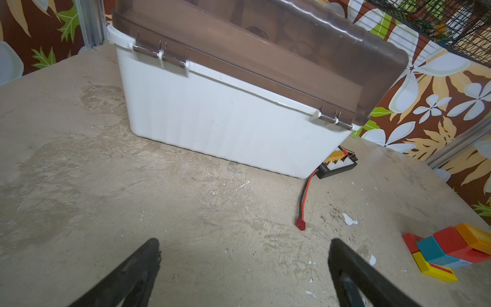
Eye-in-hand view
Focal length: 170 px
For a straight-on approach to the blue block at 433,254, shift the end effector 309 mm to the right and 175 mm down.
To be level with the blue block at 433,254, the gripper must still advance 113 mm.
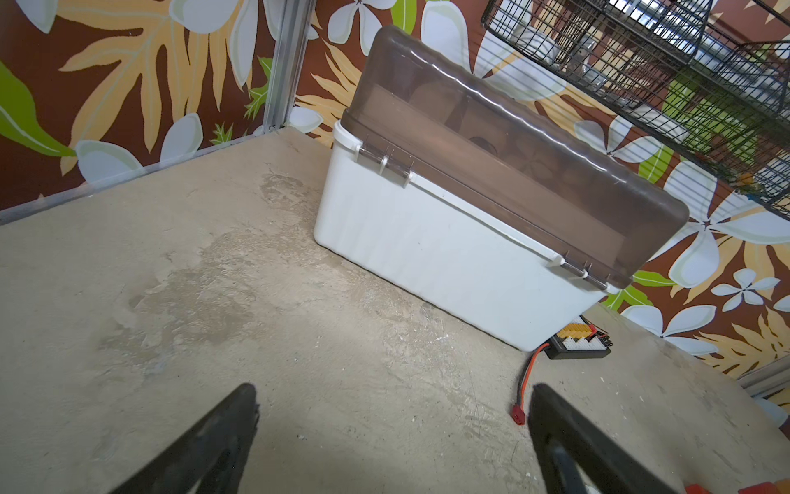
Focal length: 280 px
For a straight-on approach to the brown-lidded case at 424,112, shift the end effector 30 mm to the right and 76 mm up.
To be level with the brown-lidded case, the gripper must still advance 201 mm.
